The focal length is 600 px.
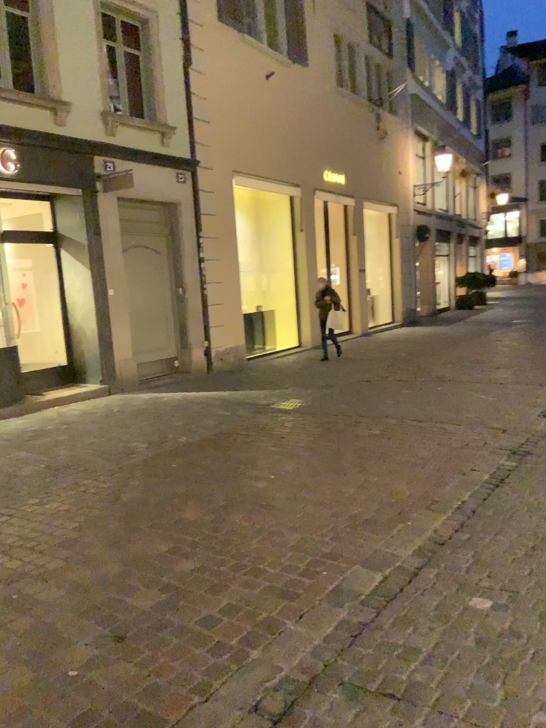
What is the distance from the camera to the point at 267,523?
352 centimetres

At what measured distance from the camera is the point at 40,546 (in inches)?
133

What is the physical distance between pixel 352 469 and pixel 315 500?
704 mm

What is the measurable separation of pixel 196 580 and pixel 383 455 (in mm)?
2334

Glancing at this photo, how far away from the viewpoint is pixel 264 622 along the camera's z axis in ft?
8.11

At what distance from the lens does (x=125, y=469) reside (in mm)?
4746

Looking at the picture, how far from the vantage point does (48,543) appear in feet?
11.2

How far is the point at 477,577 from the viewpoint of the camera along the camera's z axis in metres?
2.75

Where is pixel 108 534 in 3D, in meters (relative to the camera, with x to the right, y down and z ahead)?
(-0.94, 1.03, 3.47)

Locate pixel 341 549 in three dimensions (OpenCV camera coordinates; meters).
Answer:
(0.36, 1.00, 3.13)

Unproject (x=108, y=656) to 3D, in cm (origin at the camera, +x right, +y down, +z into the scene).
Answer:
(-62, 114, 229)

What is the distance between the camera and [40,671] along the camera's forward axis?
222cm

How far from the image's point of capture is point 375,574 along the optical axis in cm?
284

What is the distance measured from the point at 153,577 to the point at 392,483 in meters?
1.86

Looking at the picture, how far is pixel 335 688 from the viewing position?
6.72 feet

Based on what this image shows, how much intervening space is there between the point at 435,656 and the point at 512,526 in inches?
53.9
